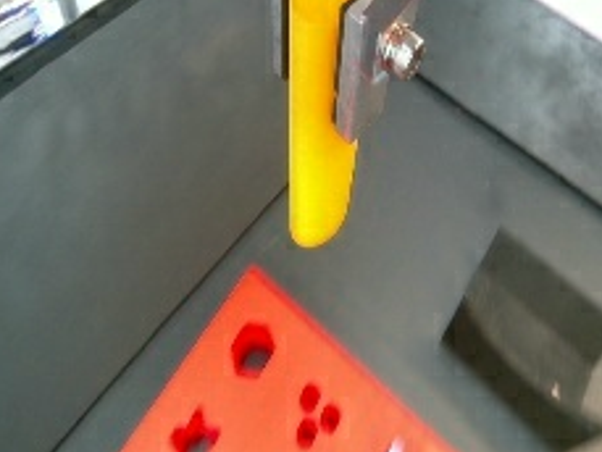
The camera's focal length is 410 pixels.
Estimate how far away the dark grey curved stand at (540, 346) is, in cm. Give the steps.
True size: about 11.2 cm
Opposite edges: (498, 390), (585, 300)
Apparent size = sqrt((585 - 498)^2 + (390 - 300)^2) = 125 px
Depth = focal length * true size / apparent size = 410 * 11.2 / 125 = 36.7 cm
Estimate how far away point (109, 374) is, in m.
0.379
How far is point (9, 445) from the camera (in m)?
0.337
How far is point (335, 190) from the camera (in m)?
0.175
